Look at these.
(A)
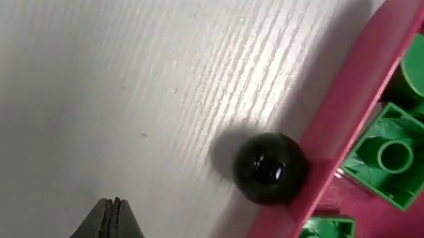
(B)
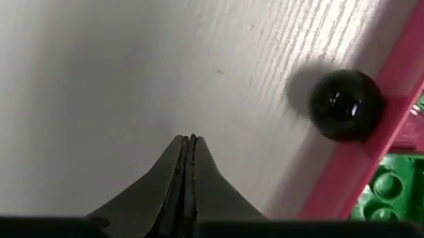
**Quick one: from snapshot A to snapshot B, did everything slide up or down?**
up

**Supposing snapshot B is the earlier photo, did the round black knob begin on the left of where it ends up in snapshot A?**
no

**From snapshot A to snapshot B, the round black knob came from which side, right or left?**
left

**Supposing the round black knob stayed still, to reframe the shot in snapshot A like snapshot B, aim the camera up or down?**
down

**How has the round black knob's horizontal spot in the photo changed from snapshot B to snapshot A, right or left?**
left

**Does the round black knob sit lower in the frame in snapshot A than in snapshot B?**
yes

